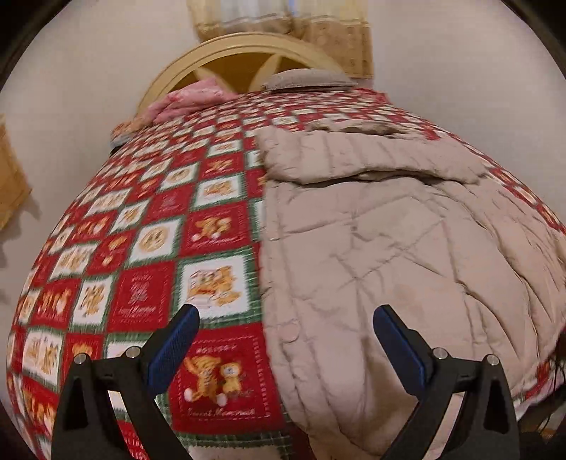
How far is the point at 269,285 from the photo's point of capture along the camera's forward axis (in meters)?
0.181

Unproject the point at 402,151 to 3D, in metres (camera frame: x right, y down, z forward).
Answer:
(0.183, -0.140, 0.281)

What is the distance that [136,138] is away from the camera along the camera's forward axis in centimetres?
81.8

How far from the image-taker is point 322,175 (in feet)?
0.894

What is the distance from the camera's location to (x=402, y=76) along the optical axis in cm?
127.6

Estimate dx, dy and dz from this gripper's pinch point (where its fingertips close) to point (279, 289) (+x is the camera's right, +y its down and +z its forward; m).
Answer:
(-0.003, 0.004, 0.043)

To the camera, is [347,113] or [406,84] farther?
[406,84]

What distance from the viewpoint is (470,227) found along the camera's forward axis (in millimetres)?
160

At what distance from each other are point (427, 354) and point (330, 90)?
1501 mm

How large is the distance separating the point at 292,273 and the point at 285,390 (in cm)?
9.4

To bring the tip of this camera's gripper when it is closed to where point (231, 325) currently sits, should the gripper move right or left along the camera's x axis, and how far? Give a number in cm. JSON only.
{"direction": "left", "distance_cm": 4.4}

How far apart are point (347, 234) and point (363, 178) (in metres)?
0.121

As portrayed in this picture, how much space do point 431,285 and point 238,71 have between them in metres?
1.670

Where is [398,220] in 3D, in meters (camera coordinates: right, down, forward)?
(0.111, -0.021, 0.190)

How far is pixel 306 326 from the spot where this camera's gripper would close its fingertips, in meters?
0.034

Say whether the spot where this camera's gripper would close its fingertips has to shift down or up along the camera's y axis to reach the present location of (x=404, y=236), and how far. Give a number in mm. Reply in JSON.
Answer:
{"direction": "up", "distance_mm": 40}

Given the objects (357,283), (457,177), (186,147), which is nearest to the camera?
(357,283)

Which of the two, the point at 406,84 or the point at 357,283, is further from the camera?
the point at 406,84

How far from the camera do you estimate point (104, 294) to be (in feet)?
0.655

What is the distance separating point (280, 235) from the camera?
21.7cm

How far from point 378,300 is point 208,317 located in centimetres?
14.3

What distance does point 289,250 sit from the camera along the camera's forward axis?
198mm

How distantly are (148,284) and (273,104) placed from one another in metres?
0.910

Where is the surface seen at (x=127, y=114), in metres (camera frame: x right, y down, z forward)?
(-1.207, -0.987, 1.135)

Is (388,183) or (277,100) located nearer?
(388,183)

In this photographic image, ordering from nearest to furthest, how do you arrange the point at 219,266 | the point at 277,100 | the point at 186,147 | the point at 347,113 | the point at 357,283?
1. the point at 357,283
2. the point at 219,266
3. the point at 186,147
4. the point at 347,113
5. the point at 277,100

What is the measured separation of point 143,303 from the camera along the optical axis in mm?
192
